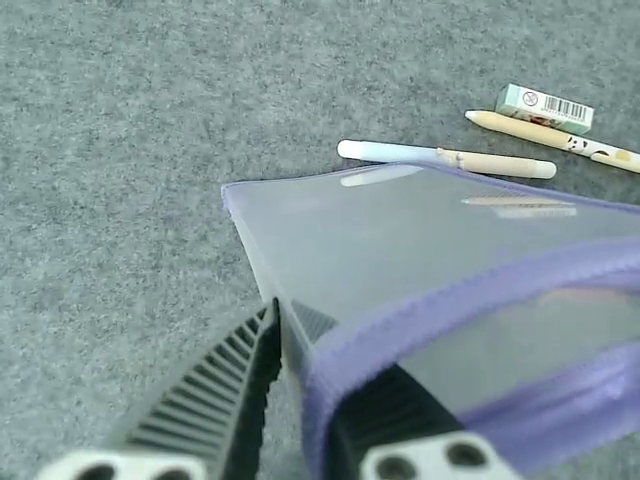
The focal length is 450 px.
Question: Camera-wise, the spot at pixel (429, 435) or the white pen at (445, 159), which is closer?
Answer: the spot at pixel (429, 435)

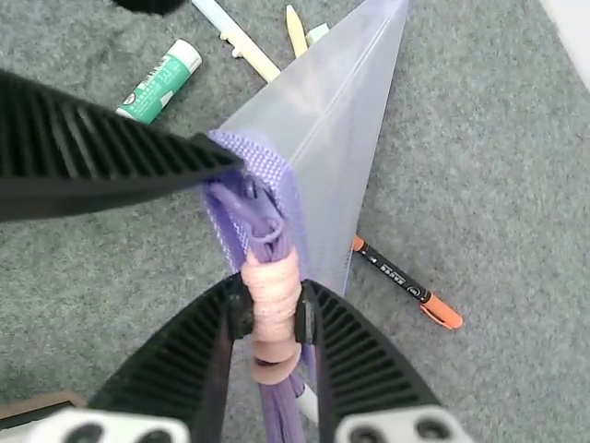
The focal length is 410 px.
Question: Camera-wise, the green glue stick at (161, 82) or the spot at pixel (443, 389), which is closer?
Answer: the green glue stick at (161, 82)

